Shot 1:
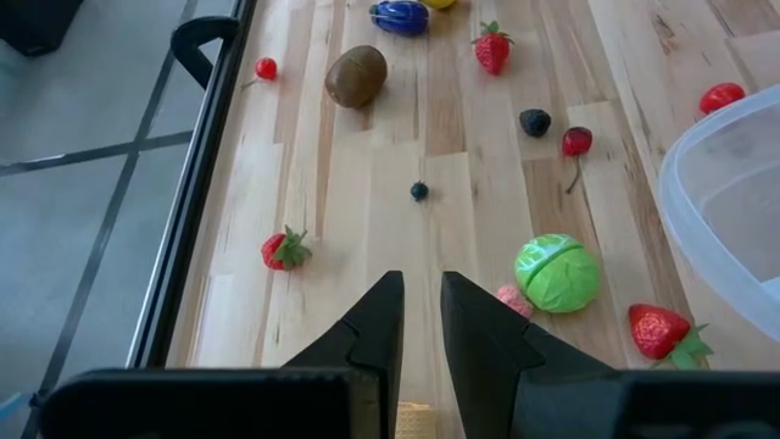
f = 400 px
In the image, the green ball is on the right.
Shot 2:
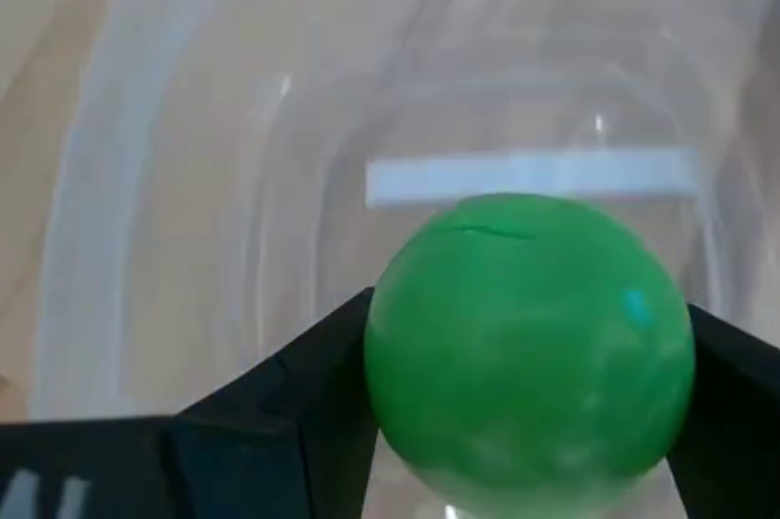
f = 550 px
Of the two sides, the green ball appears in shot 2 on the right.
